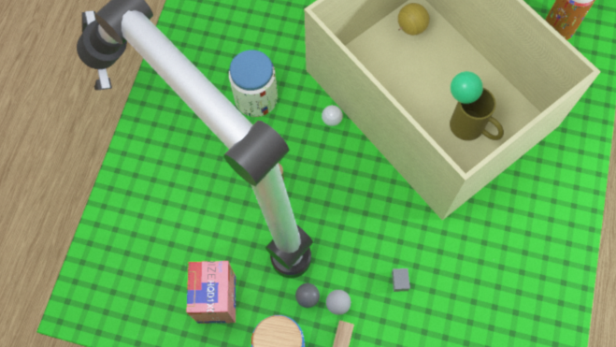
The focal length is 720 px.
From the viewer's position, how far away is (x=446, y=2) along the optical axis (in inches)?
56.03

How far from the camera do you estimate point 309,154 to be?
137.3cm

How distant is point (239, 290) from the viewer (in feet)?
4.22

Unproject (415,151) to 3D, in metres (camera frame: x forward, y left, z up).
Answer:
(1.217, -0.181, 0.038)

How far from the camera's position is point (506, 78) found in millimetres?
1419

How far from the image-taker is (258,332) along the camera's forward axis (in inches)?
45.90

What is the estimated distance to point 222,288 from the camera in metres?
1.17

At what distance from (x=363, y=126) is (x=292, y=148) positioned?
0.464 feet

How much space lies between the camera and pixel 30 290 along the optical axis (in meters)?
2.06

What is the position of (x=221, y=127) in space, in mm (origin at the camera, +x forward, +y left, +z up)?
(887, 108, 57)

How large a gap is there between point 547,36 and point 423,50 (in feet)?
0.92

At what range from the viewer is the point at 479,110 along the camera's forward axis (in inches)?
54.07

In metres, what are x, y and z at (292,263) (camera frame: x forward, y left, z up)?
(1.192, 0.026, -0.148)

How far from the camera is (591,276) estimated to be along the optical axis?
128.8 cm
